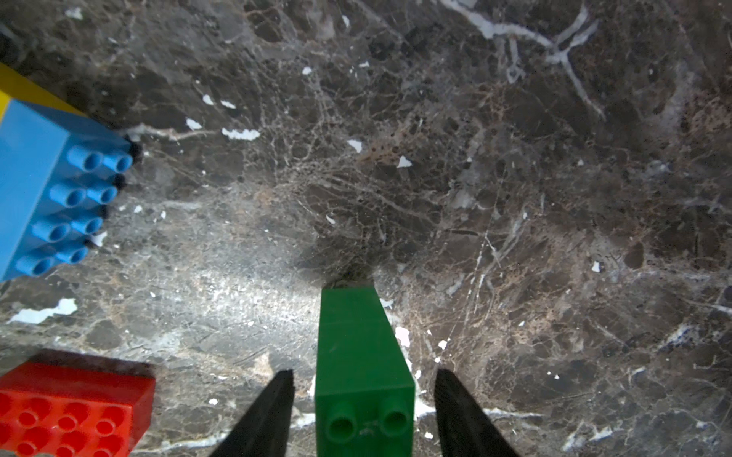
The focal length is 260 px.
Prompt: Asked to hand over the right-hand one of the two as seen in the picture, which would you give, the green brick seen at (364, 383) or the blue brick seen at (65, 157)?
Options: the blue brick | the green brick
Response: the green brick

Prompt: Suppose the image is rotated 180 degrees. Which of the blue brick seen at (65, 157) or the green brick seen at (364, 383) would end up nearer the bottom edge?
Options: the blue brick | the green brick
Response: the blue brick

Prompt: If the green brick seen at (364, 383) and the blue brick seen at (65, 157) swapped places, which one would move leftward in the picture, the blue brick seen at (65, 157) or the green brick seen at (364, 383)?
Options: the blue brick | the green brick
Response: the green brick

